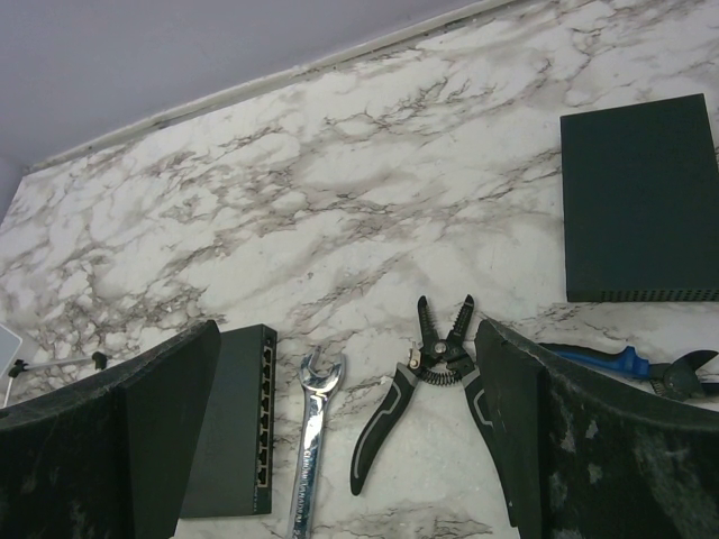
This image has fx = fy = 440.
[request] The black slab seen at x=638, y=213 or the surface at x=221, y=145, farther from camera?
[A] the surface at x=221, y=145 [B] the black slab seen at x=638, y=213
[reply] A
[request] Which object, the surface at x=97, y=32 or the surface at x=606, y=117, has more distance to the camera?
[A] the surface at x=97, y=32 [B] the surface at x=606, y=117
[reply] A
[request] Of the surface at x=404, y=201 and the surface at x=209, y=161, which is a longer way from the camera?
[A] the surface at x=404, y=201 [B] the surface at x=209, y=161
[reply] B
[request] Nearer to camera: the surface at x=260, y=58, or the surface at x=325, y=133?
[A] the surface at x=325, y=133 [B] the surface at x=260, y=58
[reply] A
